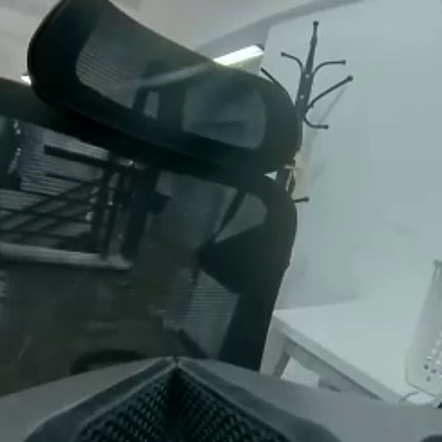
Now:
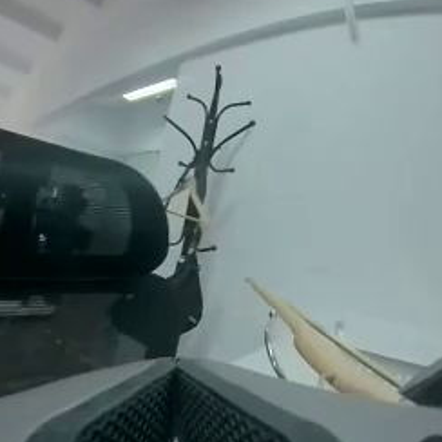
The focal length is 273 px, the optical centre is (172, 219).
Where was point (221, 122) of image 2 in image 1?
[316, 79]
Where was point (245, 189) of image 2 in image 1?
[334, 150]
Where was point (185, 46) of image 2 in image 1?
[273, 9]
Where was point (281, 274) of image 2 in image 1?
[367, 236]
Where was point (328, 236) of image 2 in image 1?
[418, 200]
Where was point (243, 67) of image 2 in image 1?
[333, 31]
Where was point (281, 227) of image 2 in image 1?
[370, 188]
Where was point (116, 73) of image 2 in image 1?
[201, 38]
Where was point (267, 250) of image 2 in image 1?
[353, 211]
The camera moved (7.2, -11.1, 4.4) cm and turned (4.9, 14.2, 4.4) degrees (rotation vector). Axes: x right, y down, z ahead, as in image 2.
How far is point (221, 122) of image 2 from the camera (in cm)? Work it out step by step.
In image 1: (316, 79)
Lens distortion: too large to triangulate
Depth by eye: about 129.6 cm
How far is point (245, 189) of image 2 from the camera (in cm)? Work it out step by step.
In image 1: (334, 150)
Lens distortion: too large to triangulate
Depth by eye: about 115.4 cm
